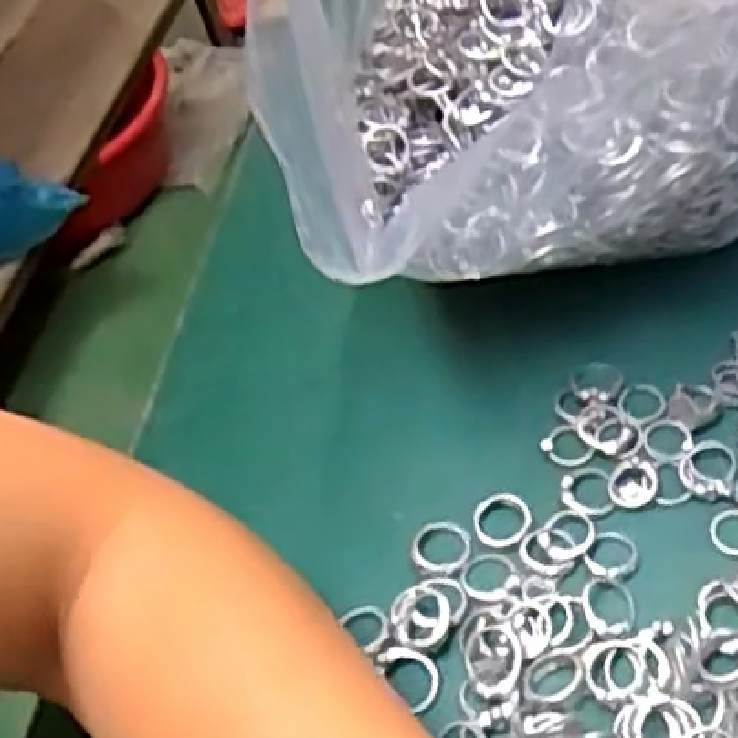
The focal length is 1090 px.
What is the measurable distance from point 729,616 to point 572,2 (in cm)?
23.3

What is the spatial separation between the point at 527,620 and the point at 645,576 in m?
0.05

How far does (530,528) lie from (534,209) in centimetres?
12.0

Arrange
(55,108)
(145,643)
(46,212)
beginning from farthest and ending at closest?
(55,108), (46,212), (145,643)

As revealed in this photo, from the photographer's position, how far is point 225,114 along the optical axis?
174.4 centimetres

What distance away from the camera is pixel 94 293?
1595mm

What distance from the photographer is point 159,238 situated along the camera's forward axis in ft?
5.21

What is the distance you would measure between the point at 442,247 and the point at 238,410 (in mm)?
133

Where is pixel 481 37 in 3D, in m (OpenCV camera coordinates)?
(0.044, -0.130, 0.417)

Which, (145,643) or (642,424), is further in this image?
(642,424)

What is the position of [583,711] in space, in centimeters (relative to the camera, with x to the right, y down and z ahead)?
(7.1, 11.2, 36.0)

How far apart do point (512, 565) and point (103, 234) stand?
1.34m

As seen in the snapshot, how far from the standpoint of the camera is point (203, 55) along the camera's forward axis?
1785mm

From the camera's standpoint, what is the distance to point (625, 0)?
40.8cm

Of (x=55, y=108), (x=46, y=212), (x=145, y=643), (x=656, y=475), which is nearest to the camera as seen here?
(x=145, y=643)

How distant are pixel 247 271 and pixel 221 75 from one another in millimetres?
1335

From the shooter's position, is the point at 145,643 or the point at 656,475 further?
the point at 656,475

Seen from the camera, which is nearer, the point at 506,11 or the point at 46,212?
the point at 506,11

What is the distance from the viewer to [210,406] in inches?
19.62

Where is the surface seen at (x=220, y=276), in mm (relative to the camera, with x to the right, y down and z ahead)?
(-67, -44, 522)

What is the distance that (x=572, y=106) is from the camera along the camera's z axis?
40.2 cm

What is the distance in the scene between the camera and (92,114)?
5.085ft

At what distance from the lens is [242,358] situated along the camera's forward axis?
0.51 m
